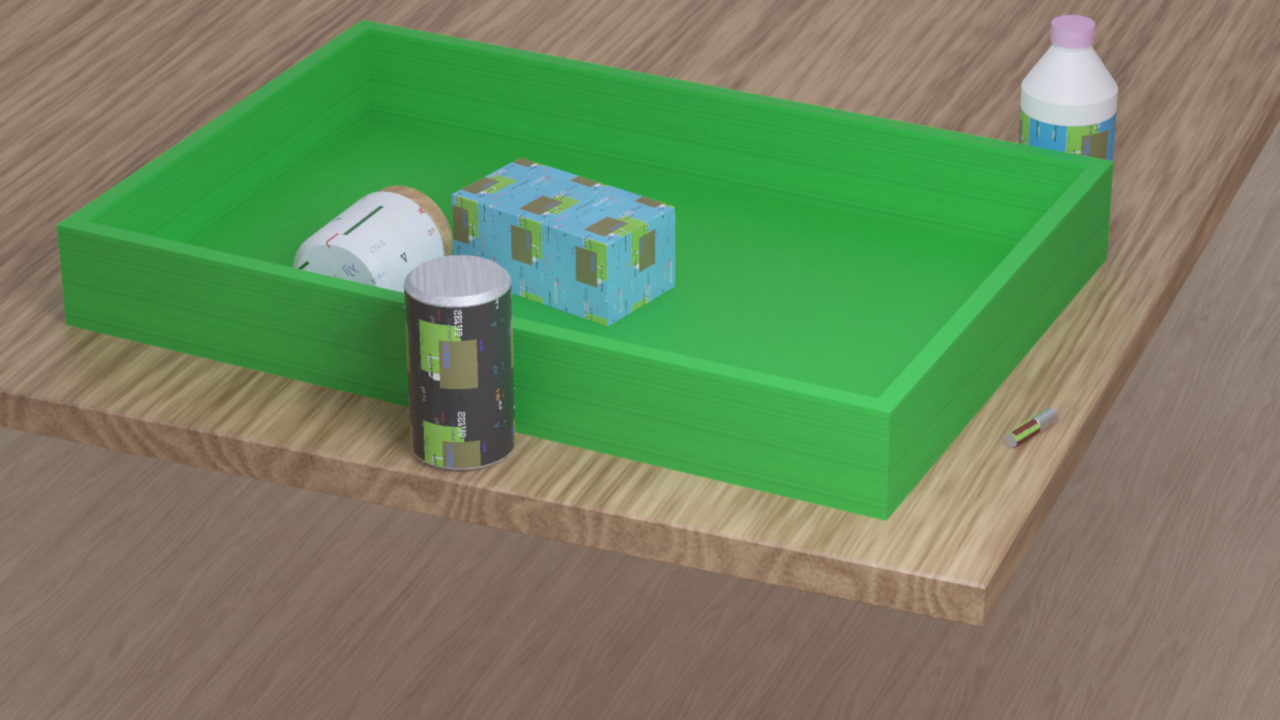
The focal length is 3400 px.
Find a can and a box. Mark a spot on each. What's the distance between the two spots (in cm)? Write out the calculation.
Can: pixel (460, 362), depth ≈ 207.8 cm
Box: pixel (568, 239), depth ≈ 227.6 cm
Gap across the image ≈ 10.3 cm
Depth gap = 227.6 − 207.8 = 19.8 cm
Total distance = √(gap across the image² + depth gap²) = √(10.3² + 19.8²) = 22.3 cm
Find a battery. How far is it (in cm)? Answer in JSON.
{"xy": [1031, 428], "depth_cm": 214.6}
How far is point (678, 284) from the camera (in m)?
2.341
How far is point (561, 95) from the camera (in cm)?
251.2
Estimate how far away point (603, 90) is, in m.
2.493
